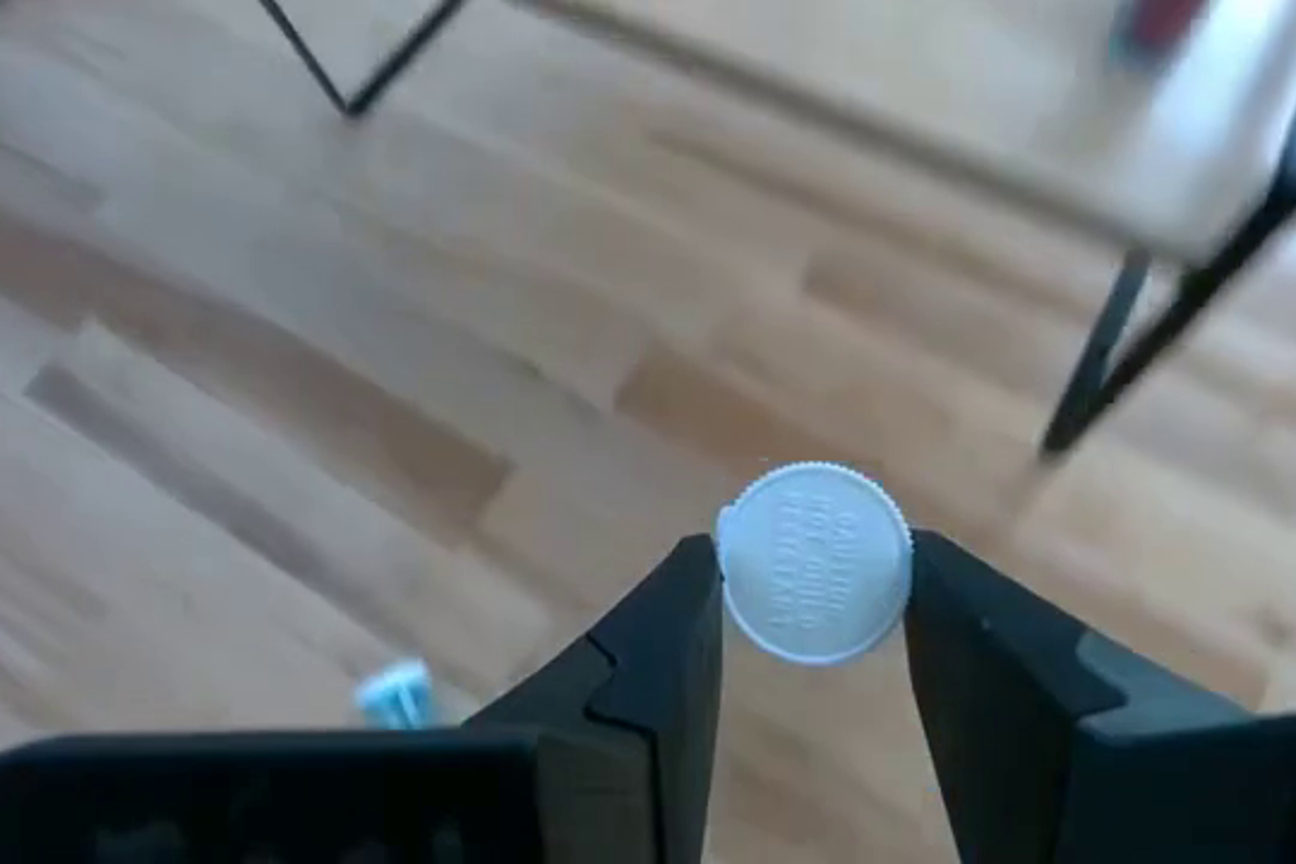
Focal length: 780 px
Across, is the white cap at pixel 812,531 bigger than 4 cm? Format: JSON

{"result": false}

What depth would a depth sensor at the camera report for the white cap at pixel 812,531? Give it in cm. Format: JSON

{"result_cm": 9.9}

